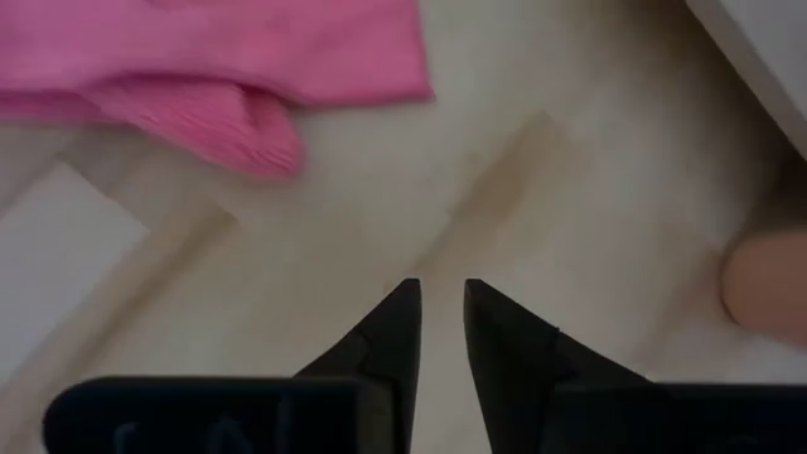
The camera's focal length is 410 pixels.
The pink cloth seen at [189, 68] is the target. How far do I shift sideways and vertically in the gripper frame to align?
0.081 metres left and 0.060 metres up
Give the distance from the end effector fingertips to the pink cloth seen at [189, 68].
approx. 0.111 metres
